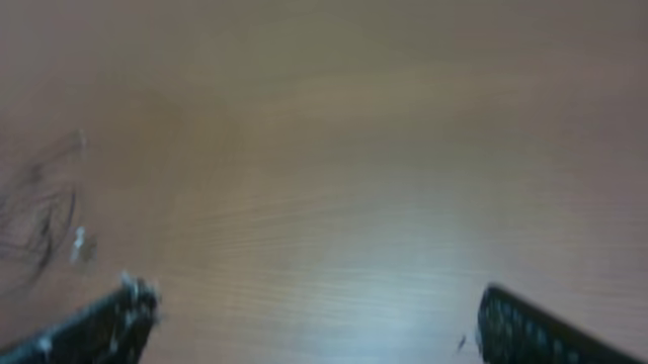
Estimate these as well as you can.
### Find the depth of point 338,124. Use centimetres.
Depth: 60.1 centimetres.

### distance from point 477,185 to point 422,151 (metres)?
About 0.099 metres.

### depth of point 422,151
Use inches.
Maybe 20.9 inches.

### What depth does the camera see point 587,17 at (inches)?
Roughly 19.1 inches from the viewpoint.

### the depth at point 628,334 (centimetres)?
It's about 35.5 centimetres away.

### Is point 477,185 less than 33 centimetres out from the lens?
No.

